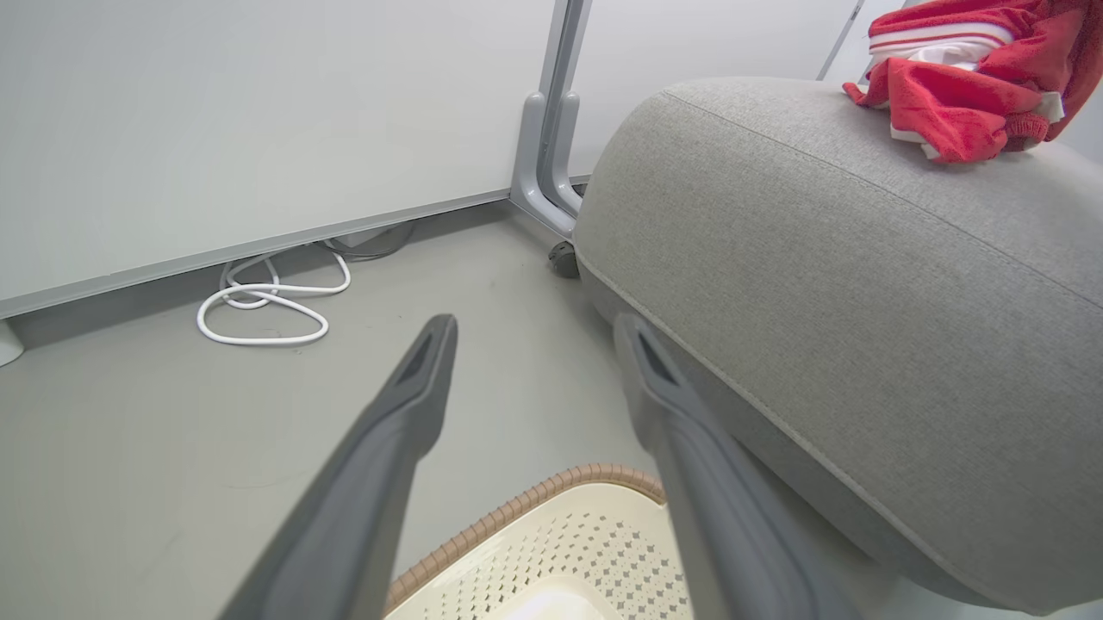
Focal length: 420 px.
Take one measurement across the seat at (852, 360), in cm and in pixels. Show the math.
Real size: about 34.4 cm
Edges: (814, 507), (910, 143)
Size in pixels = sqrt((910 - 814)^2 + (507 - 143)^2) = 376 px
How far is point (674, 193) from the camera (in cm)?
41.6
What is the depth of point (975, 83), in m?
0.309
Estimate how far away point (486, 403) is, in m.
0.496
